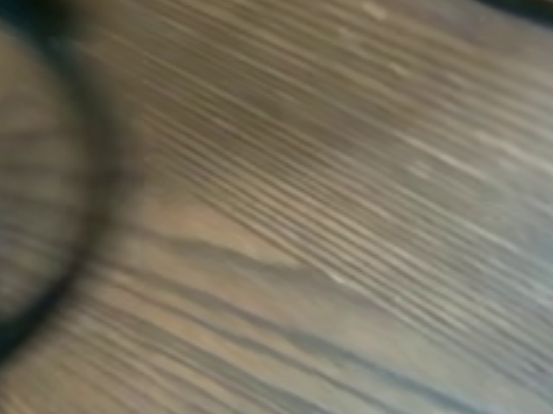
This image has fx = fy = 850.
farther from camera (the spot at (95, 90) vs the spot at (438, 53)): spot at (95, 90)
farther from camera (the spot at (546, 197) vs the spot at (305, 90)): spot at (305, 90)
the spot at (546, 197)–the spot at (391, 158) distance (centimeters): 4.4
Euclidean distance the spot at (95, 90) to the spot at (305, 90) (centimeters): 9.1
